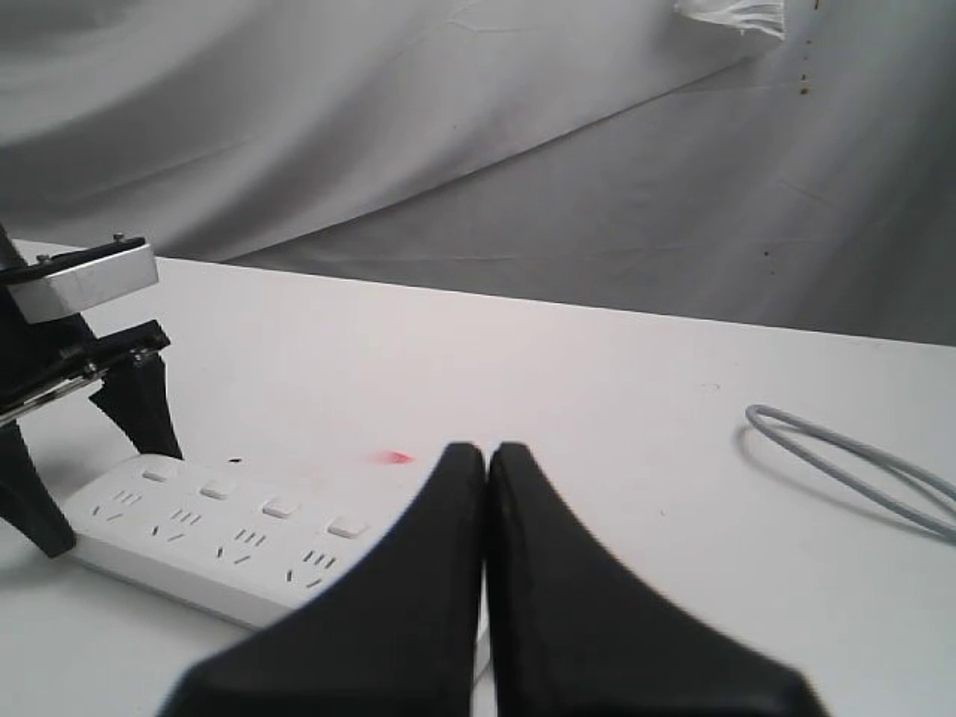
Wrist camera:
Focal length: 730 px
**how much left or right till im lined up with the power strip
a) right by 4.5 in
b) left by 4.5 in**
b)

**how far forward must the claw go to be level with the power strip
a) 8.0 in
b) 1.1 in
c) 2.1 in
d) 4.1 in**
a)

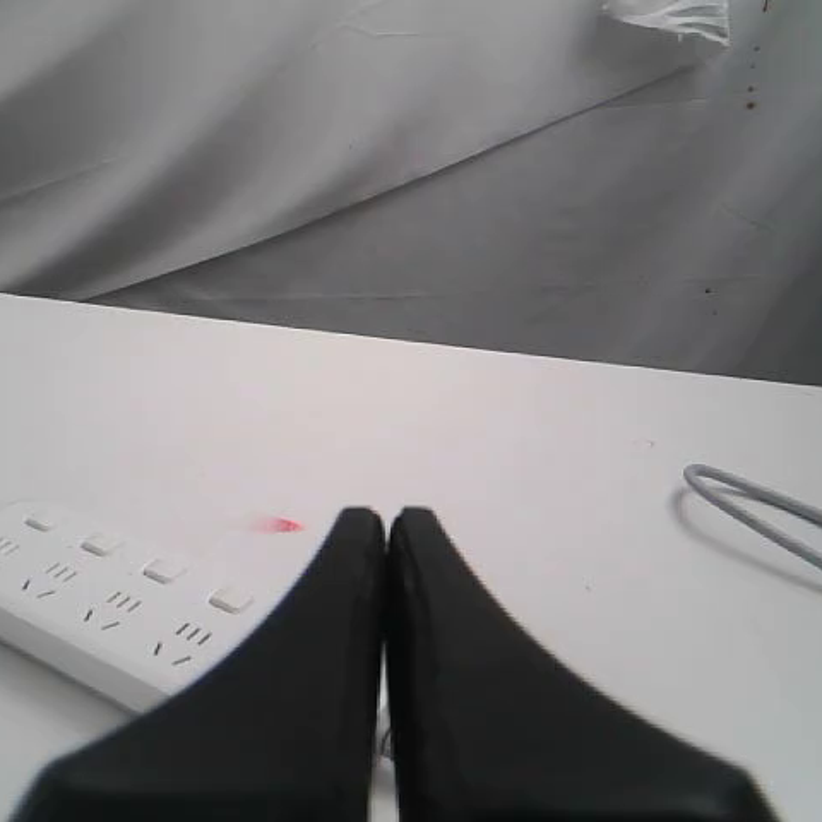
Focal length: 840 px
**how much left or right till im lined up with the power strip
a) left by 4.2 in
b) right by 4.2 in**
a)

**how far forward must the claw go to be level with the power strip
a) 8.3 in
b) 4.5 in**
a)

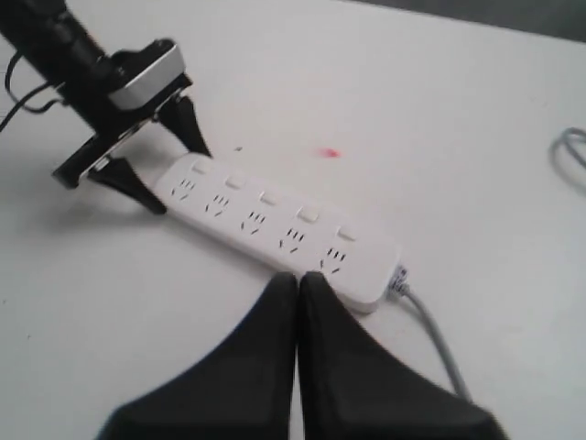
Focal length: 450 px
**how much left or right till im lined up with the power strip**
Right by 0.3 in.

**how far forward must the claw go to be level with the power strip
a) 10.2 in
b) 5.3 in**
a)

